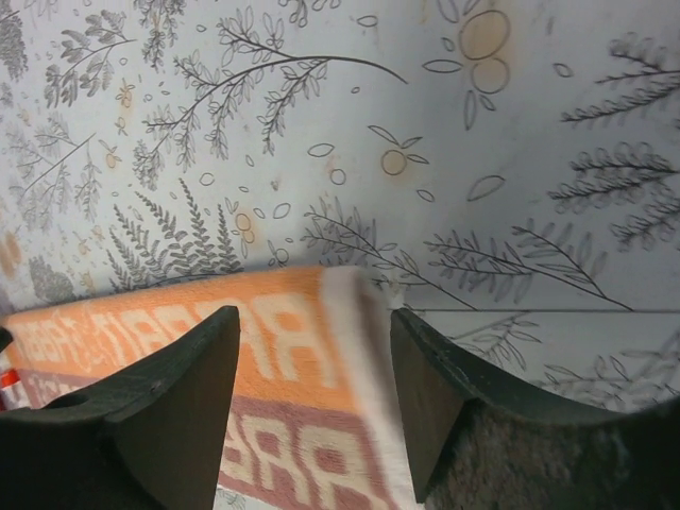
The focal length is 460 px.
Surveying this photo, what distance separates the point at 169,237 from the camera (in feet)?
0.764

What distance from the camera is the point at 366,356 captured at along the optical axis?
0.528ft

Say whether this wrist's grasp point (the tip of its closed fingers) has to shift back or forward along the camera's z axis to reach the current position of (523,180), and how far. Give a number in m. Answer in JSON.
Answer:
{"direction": "back", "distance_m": 0.025}

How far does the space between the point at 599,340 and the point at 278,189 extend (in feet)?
0.382

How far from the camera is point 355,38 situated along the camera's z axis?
0.140 meters

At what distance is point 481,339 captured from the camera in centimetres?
14.4

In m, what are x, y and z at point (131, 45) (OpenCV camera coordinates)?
(-0.096, -0.097, 0.207)

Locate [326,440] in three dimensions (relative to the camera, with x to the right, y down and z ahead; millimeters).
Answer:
(-6, 76, 188)

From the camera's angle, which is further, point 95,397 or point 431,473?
point 431,473

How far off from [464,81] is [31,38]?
26.8 cm

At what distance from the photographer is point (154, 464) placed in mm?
71

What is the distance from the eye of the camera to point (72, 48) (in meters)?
0.237

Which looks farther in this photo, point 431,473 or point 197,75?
point 197,75

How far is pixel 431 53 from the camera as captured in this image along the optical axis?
0.419ft

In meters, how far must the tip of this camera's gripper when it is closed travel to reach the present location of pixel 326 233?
0.034

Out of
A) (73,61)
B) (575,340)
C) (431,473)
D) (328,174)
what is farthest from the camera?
(73,61)

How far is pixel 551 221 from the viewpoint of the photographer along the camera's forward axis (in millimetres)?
122

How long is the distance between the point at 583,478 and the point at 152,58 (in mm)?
216

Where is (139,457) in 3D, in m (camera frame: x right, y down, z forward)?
(-0.030, 0.030, 0.066)

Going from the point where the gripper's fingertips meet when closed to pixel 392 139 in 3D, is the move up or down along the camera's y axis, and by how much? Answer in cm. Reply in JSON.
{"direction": "up", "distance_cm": 5.4}

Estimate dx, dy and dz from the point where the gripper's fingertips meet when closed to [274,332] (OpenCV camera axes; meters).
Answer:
(-0.018, 0.012, 0.035)

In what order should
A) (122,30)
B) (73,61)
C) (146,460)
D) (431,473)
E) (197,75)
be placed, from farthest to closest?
(73,61) > (122,30) > (197,75) > (431,473) > (146,460)

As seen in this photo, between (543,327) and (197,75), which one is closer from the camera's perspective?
(543,327)

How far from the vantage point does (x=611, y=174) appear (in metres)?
0.111

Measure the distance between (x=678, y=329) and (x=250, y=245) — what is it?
14.8cm

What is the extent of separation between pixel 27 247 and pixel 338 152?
340 mm

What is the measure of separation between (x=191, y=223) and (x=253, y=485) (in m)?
0.139
